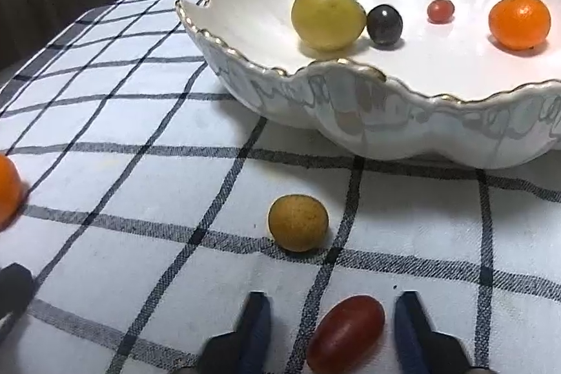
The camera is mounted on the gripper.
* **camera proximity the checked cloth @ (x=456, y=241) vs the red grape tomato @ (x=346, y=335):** the red grape tomato
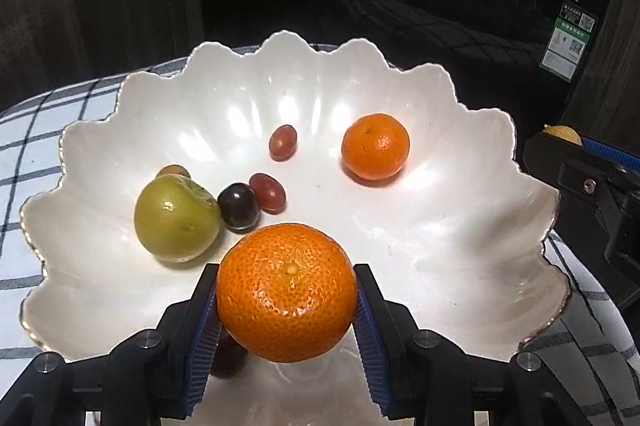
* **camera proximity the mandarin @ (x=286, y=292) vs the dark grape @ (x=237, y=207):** the mandarin
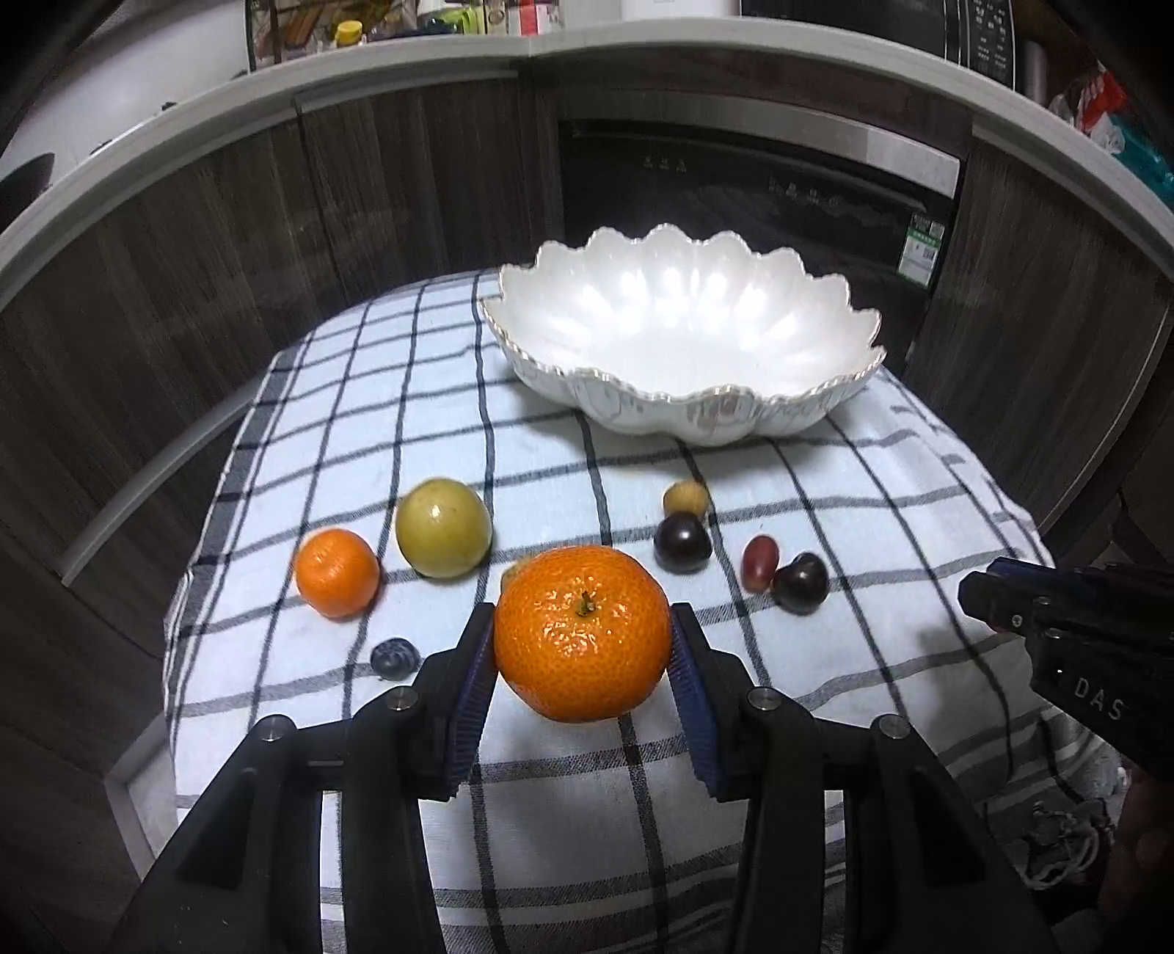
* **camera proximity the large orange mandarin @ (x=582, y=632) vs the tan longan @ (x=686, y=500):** the large orange mandarin
